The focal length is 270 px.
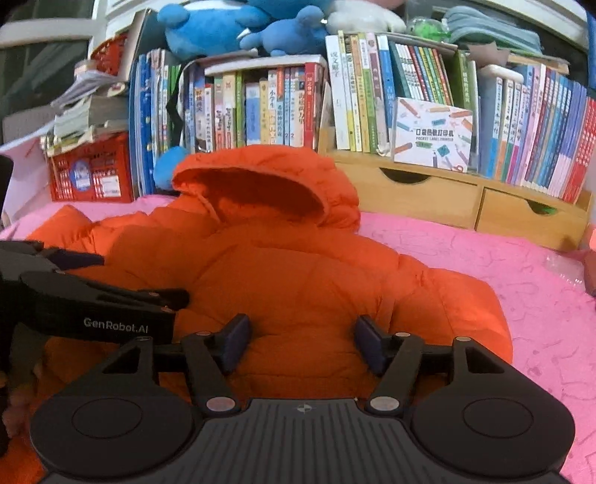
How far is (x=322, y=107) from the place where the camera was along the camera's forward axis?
37.2cm

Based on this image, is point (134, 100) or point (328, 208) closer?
point (328, 208)

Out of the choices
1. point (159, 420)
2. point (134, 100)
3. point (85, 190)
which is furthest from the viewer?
point (85, 190)

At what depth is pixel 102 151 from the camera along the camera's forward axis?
0.423 metres

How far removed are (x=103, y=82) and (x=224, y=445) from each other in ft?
1.975

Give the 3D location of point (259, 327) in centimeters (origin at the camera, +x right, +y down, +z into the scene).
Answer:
(-2.2, 3.6, 13.7)

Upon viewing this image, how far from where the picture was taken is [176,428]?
4.4 cm

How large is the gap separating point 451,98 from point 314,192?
1.005ft

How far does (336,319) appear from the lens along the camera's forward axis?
13.8 centimetres

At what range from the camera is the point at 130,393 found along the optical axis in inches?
2.04

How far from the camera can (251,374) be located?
0.111m

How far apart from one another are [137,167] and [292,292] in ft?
1.505

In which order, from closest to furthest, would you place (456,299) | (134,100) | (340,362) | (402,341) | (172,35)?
(402,341) < (340,362) < (456,299) < (172,35) < (134,100)

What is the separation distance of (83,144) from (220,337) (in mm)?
494

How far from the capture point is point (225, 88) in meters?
0.386

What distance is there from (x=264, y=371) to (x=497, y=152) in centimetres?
42.6

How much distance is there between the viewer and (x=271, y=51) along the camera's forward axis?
35.6cm

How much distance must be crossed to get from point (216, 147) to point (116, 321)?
0.409m

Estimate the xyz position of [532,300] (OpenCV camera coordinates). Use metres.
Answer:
(0.247, 0.048, 0.224)

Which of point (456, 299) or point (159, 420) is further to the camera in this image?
point (456, 299)

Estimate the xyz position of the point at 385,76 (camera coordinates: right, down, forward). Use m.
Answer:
(0.127, -0.281, 0.359)

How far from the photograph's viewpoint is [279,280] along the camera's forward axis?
169 mm

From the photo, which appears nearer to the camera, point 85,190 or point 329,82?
point 329,82
